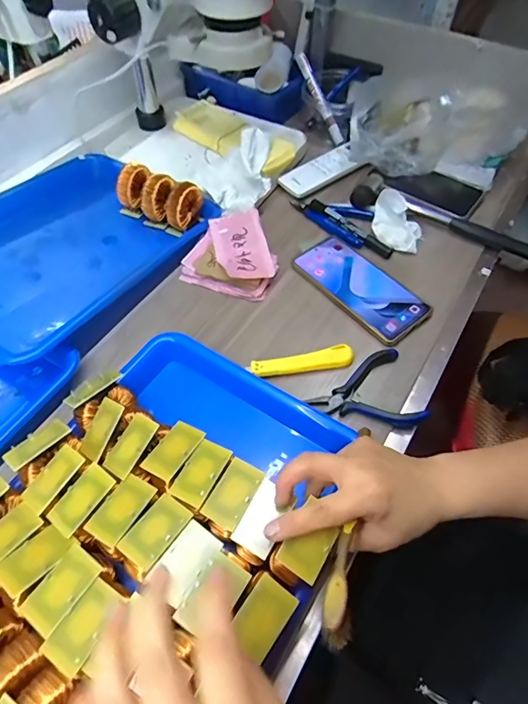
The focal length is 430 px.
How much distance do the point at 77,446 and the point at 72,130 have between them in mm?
471

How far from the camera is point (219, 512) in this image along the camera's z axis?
12.77 inches

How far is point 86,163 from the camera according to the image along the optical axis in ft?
2.03

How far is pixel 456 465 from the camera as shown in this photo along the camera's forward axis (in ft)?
1.10

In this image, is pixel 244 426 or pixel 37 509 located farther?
pixel 244 426

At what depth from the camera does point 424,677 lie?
1.359 feet

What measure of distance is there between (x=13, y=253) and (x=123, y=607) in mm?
468

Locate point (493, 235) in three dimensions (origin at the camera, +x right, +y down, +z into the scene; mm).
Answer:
(292, -147, 550)

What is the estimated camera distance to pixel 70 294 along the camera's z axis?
501mm

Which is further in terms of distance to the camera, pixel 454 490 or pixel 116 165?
pixel 116 165

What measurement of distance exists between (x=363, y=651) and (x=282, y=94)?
72.3cm

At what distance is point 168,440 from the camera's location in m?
0.36

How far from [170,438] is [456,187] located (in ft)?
1.84

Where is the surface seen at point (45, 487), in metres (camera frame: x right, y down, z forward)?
(-0.170, 0.106, 0.336)

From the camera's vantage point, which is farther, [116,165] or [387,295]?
[116,165]

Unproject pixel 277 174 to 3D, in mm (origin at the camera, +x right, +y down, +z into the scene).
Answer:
(20, -253, 617)

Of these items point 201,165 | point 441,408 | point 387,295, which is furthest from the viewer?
point 441,408

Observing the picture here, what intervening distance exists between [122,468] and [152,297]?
24.6cm

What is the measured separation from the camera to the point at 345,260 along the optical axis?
0.53 metres

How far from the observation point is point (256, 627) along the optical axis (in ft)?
0.90

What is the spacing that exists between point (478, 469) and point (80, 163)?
0.63 m

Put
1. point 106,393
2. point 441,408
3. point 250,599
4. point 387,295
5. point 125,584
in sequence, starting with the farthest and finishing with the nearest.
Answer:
point 441,408 > point 387,295 > point 106,393 > point 125,584 > point 250,599

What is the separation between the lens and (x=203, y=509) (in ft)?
1.07
